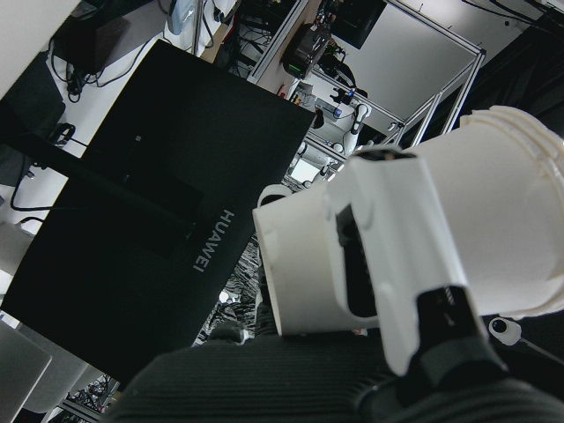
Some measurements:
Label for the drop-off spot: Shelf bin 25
Question: Tell me how far into the scene the surface at (301, 241) sits, measured from the camera. Use m. Round it. Digits only.
Answer: 0.13

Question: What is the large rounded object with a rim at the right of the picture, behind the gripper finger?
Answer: A white cup

Question: depth of the white cup located at (476, 220)
Use m. Round it. Digits only.
Answer: 0.12

Question: From this vantage point, how far off is the surface at (450, 282), in m? Round it. Digits only.
Answer: 0.08

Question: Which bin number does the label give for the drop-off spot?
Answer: The label gives bin number 25.

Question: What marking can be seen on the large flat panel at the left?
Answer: The word HUAWEI

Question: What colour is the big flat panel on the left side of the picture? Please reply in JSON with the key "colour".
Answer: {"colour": "black"}

